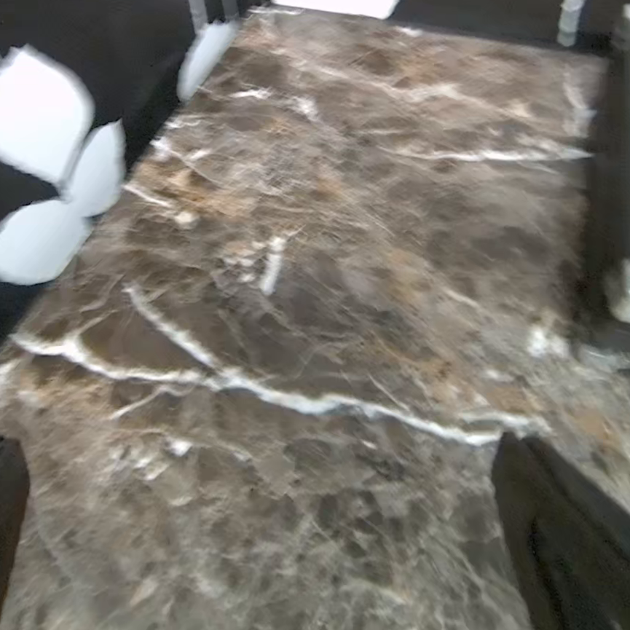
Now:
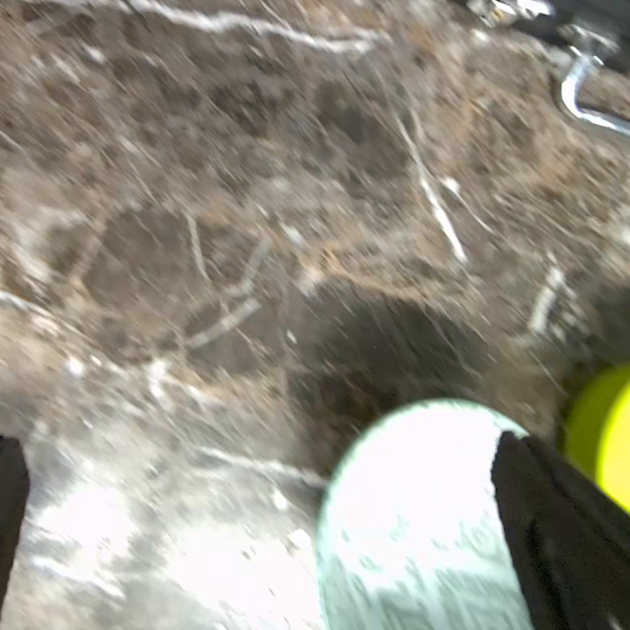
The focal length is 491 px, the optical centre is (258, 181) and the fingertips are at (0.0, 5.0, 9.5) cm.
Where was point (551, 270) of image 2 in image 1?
out of view
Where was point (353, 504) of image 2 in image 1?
out of view
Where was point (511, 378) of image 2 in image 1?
out of view
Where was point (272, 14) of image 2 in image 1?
[386, 394]
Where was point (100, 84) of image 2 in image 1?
[179, 489]
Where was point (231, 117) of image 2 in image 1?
[340, 546]
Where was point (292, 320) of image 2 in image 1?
out of view
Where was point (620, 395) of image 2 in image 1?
out of view
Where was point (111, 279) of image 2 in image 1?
out of view
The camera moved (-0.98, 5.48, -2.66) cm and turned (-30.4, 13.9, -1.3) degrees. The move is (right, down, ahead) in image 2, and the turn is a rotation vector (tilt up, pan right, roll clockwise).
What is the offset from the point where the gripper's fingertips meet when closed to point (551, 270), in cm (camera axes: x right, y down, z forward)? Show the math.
Same point in image 1: out of view, so can't triangulate
Estimated depth ≈ 28.6 cm
Right of the camera ≈ 17.1 cm
Down from the camera ≈ 4.9 cm
From the fingertips = (right, down, depth) − fingertips = (17.1, 4.9, 28.6) − (0.0, 5.0, 9.5) = (17.1, -0.1, 19.1) cm
If I closed now, would that point be between the fingertips? no
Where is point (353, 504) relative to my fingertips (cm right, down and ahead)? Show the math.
Same point in image 1: out of view, so can't triangulate
Estimated depth ≈ 25.0 cm
Right of the camera ≈ 4.9 cm
Down from the camera ≈ 15.5 cm
From the fingertips = (right, down, depth) − fingertips = (4.9, 15.5, 25.0) − (0.0, 5.0, 9.5) = (4.9, 10.5, 15.5) cm
If I closed now, would that point be between the fingertips? no
